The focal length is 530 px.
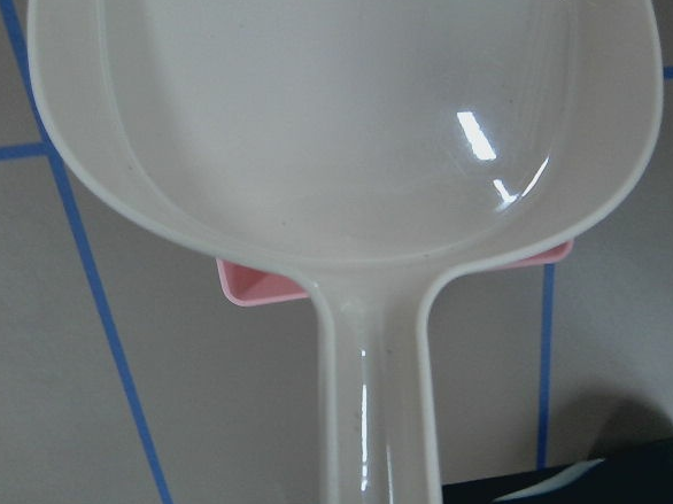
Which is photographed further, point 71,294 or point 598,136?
point 71,294

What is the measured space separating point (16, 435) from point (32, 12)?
1.528ft

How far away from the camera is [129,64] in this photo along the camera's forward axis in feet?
0.661

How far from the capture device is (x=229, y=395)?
509mm

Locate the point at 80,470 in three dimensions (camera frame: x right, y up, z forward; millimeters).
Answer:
(-251, -215, 525)

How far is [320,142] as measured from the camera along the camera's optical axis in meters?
0.212

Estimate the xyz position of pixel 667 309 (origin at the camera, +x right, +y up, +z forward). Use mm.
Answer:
(326, -56, 522)

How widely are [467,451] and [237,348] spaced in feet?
0.894

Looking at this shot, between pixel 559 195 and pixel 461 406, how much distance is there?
38.8cm

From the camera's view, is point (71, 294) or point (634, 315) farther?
point (634, 315)

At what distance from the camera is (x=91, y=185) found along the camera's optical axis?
0.508ft

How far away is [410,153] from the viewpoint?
0.703ft

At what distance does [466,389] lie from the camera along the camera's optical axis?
1.754 feet

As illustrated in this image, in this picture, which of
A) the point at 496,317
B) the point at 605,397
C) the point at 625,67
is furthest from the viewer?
the point at 605,397

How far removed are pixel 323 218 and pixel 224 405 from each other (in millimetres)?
365

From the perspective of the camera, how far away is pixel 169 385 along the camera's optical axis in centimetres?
49.9

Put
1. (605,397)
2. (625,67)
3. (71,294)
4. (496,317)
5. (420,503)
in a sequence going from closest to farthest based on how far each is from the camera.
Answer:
(420,503), (625,67), (71,294), (496,317), (605,397)

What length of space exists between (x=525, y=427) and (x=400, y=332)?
0.481 m

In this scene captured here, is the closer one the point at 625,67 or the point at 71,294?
the point at 625,67

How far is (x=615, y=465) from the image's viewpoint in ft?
1.913

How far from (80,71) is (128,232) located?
268 millimetres

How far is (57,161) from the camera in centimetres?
41.4

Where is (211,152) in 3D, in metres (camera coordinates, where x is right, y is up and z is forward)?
(-0.048, 0.038, 0.205)
